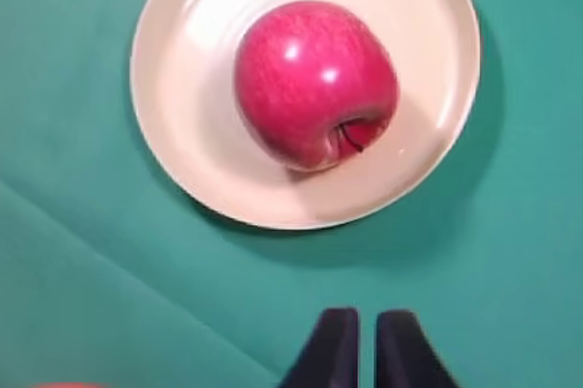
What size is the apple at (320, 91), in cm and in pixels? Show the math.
Real size ≈ 7.7 cm
Edge pixels: (260, 18), (365, 146)
Apparent size = √((365 - 260)² + (146 - 18)²) = 166 px
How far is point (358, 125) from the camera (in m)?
0.330
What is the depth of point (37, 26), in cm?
41.8
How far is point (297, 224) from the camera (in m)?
0.356
